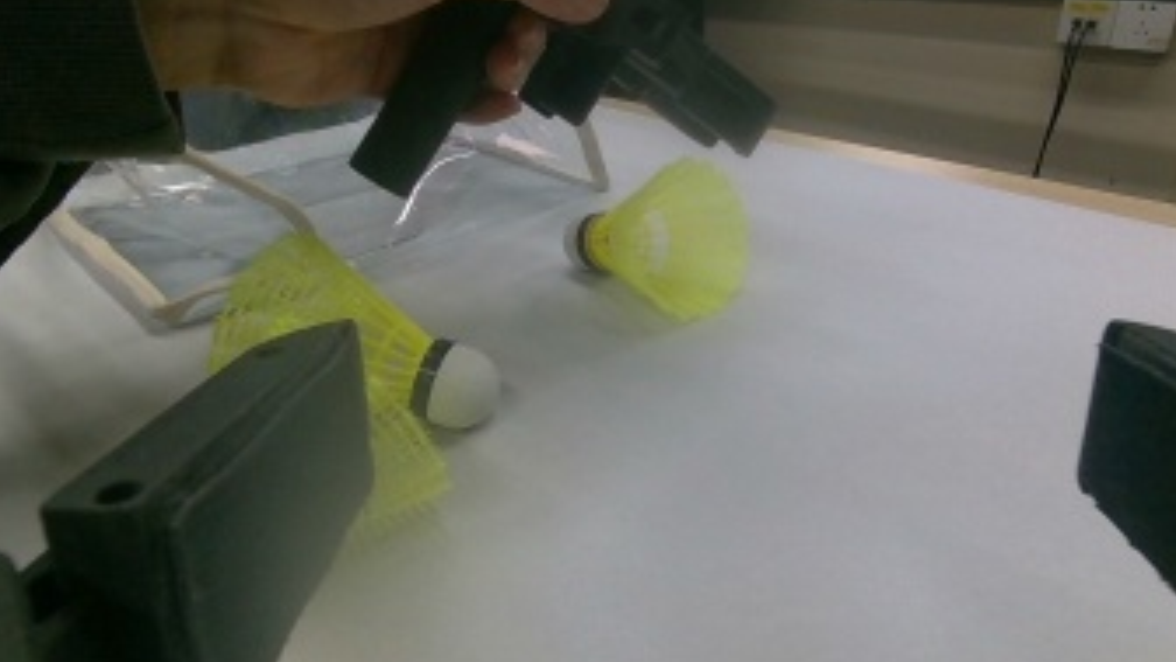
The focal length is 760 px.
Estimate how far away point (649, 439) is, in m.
0.241
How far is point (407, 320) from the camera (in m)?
0.251
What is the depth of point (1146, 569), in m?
0.189
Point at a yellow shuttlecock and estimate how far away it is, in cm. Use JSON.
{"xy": [670, 239], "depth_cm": 32.0}
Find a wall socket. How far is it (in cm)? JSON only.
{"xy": [1135, 22], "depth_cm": 124.9}
